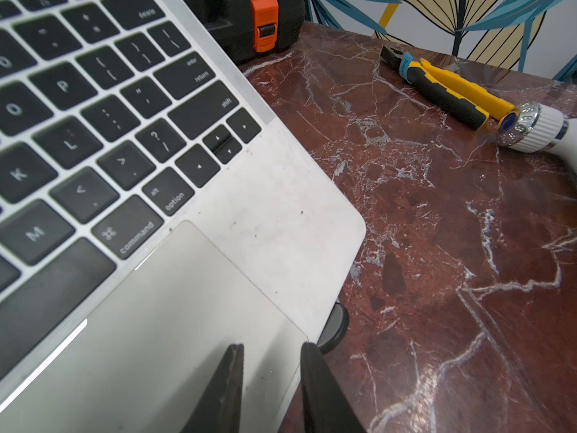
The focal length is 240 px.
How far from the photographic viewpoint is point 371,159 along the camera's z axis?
0.237 metres

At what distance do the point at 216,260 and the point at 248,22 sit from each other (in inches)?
12.13

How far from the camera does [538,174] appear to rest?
0.778 feet

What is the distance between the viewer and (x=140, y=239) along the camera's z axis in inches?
3.75

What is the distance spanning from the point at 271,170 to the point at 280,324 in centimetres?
7.7

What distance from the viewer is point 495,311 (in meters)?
0.161

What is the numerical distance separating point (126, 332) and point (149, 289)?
0.62 inches

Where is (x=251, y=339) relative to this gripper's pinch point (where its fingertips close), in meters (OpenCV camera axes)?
(-0.010, 0.001, 0.012)

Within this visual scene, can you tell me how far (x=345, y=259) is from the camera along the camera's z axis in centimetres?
15.2

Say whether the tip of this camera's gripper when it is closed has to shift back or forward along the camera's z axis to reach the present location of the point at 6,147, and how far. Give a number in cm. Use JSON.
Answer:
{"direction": "back", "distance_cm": 1.7}

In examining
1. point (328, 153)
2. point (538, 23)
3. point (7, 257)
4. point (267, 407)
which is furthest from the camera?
point (538, 23)

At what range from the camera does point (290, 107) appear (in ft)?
0.920

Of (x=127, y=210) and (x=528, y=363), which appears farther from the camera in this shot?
(x=528, y=363)

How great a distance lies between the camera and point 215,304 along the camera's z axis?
0.104 meters

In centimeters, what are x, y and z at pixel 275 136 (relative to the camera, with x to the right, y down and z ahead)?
(-0.8, -4.6, 14.9)

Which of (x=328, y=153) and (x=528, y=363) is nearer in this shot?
(x=528, y=363)

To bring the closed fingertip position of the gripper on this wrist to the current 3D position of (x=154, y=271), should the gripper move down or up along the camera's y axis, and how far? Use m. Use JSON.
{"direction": "up", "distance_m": 0.029}

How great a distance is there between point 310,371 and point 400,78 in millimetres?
365

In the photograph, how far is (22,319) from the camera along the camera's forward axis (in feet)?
0.233

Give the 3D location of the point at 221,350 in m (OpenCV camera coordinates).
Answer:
(-0.028, 0.052, 0.100)

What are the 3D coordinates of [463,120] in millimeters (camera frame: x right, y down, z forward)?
(187, -97, 276)

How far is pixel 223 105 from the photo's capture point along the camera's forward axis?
0.133m

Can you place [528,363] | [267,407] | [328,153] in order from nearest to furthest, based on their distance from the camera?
[267,407], [528,363], [328,153]

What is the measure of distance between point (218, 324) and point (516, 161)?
298 mm

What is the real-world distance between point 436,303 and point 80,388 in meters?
0.182

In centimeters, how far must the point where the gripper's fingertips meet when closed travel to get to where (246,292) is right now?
2.7
